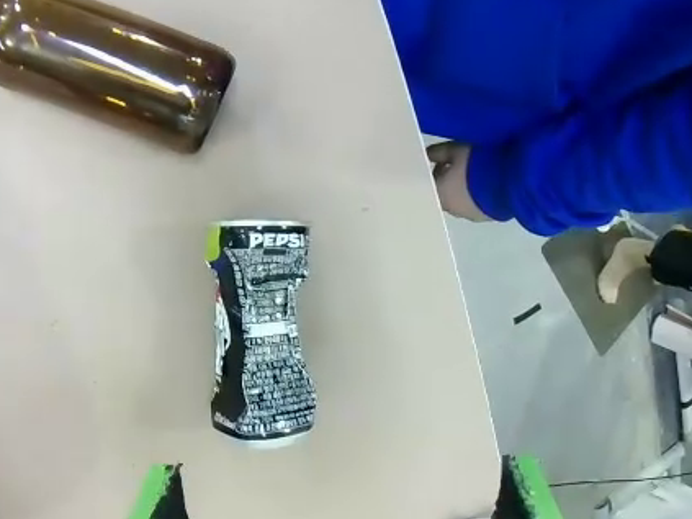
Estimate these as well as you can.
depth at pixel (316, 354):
32.3 cm
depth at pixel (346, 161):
32.4 cm
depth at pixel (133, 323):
28.9 cm
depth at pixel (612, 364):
151.9 cm
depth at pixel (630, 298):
152.8 cm
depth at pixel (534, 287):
140.4 cm
